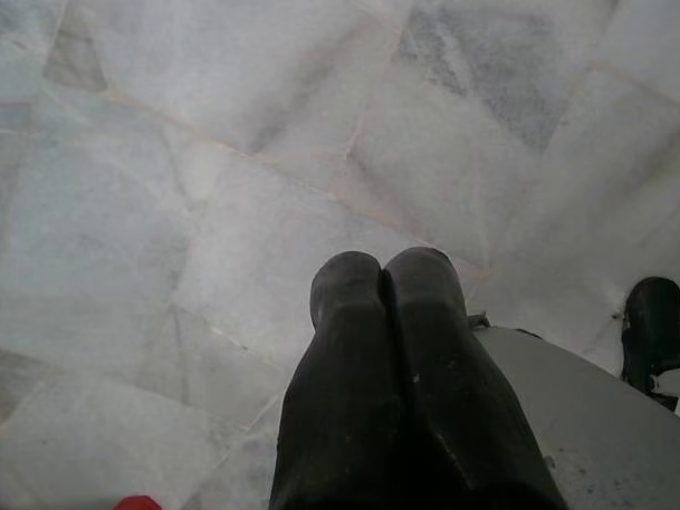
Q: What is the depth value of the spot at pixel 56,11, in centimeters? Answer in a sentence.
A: The estimated depth of the spot at pixel 56,11 from the camera is 62.2 cm.
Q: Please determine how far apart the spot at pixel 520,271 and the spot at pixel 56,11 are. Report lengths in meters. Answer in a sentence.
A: A straight line from the spot at pixel 520,271 to the spot at pixel 56,11 would be 0.727 m long.
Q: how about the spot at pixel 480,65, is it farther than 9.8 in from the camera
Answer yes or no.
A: yes
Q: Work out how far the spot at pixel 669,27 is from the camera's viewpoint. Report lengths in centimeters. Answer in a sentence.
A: The range from the camera to the spot at pixel 669,27 is 56.9 cm.
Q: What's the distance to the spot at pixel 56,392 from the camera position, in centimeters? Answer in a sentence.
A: From the lens, the spot at pixel 56,392 is about 66.5 cm away.
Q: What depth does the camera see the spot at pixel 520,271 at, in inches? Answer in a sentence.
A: The spot at pixel 520,271 lies at roughly 23.7 in from the camera.
